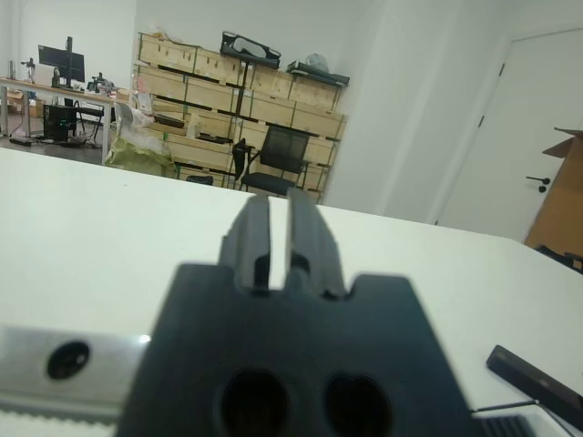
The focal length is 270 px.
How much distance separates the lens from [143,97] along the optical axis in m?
2.296

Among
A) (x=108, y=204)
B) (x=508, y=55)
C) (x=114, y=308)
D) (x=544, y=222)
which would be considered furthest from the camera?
(x=508, y=55)

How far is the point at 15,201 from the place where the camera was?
0.335m

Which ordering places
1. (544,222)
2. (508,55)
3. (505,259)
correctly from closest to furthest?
(505,259) → (544,222) → (508,55)

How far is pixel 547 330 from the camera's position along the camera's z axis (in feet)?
1.060

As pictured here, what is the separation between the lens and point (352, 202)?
8.254 ft

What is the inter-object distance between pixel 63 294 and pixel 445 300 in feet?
1.343

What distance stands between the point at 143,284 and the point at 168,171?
2.193 meters

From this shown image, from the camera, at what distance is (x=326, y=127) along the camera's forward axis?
97.29 inches

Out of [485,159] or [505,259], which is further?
[485,159]

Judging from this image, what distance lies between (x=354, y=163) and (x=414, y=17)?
1176mm

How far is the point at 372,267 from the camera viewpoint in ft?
1.266

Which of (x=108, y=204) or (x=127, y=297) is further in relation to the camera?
(x=108, y=204)

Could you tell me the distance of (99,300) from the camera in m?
0.218

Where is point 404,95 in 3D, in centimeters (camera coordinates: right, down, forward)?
(104.1, -103.5, 221.5)

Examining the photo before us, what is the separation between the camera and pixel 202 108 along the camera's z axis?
2.447 meters

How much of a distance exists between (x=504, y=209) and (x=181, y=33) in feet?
10.354

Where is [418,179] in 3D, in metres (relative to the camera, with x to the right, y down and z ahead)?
(1.258, -0.363, 2.404)

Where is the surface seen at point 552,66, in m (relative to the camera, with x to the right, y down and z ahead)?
(1.742, -0.980, 1.614)

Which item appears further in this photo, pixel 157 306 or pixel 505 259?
pixel 505 259

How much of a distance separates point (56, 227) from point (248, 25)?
10.045ft

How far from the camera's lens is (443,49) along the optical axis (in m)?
2.107

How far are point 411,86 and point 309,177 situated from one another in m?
1.123
